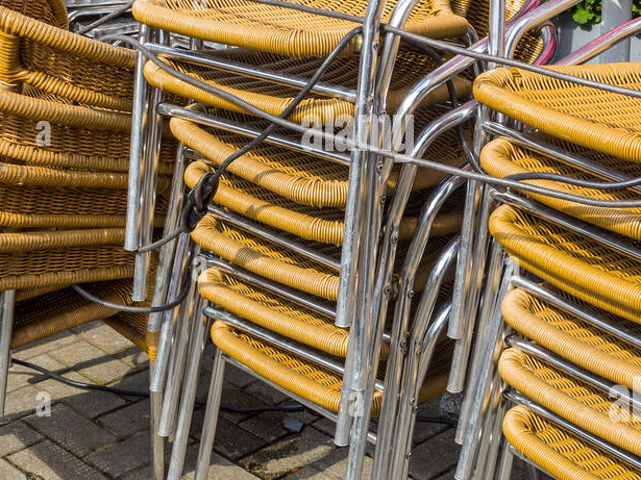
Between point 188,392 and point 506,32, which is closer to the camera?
point 506,32

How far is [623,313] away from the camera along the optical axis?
2.31m

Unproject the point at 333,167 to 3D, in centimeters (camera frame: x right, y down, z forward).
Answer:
(3, -16, 276)

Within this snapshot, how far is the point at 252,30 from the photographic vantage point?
2.56m

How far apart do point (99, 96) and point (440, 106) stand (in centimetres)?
76

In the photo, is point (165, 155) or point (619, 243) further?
point (165, 155)

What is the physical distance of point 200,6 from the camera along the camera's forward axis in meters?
2.87

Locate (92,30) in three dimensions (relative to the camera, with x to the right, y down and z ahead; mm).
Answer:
(-636, -585, 3611)

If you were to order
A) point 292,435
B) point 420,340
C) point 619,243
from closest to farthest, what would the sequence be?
point 619,243, point 420,340, point 292,435

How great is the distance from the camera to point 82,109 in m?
2.79

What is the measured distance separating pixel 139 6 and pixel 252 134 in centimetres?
38

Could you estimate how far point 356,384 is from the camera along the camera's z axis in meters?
2.70

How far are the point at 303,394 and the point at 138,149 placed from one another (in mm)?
649

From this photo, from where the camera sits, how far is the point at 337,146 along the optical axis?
8.67 ft

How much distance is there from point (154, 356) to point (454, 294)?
2.90 feet

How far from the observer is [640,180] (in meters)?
2.12

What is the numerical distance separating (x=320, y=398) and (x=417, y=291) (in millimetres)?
318

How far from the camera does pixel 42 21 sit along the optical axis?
2.71 metres

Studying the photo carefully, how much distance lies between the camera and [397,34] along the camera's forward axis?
2457 millimetres

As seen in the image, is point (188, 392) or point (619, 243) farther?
point (188, 392)

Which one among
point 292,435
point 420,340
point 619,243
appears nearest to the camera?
point 619,243

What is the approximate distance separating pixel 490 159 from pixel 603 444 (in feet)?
1.88

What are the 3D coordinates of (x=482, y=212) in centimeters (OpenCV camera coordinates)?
(33, -5, 261)
